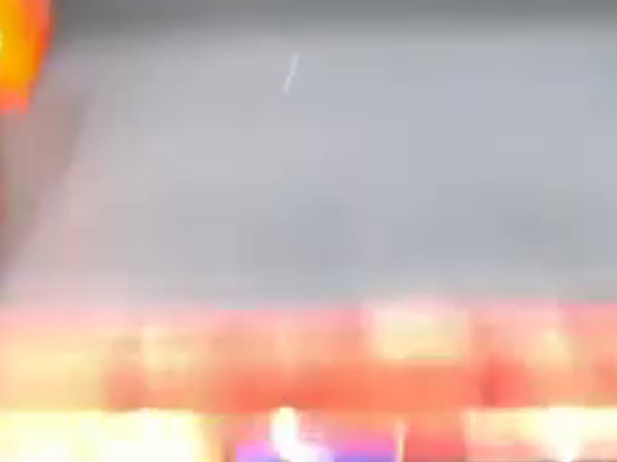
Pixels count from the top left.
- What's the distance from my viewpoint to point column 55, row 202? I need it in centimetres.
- Roughly 30.5 cm.
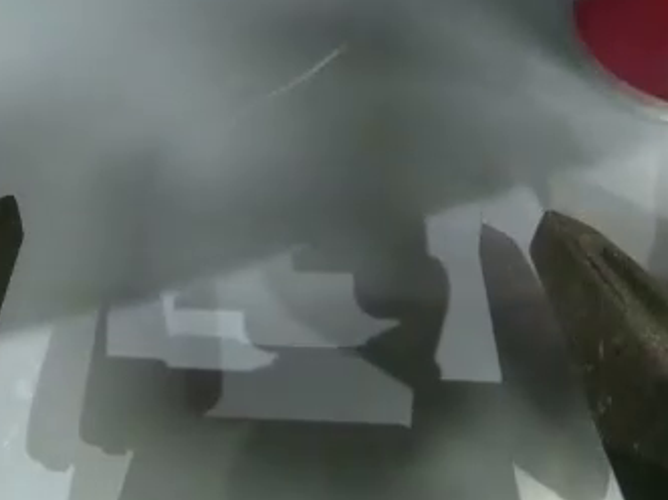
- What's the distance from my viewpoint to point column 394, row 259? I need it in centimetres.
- Roughly 17.1 cm.
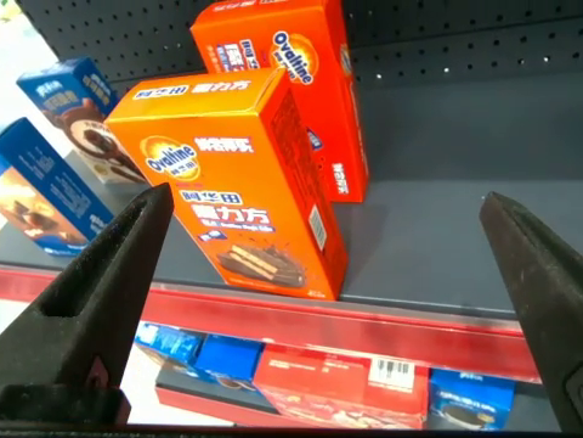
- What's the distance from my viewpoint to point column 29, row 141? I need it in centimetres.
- Roughly 34.2 cm.
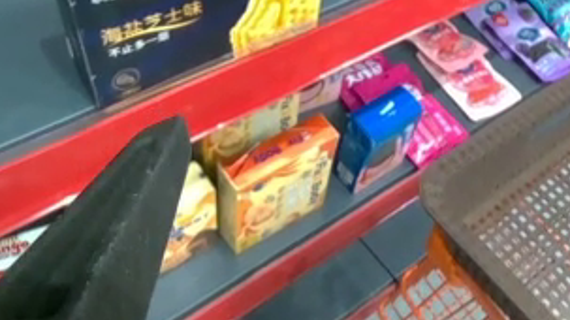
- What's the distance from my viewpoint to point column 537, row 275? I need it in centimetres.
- Roughly 52.1 cm.
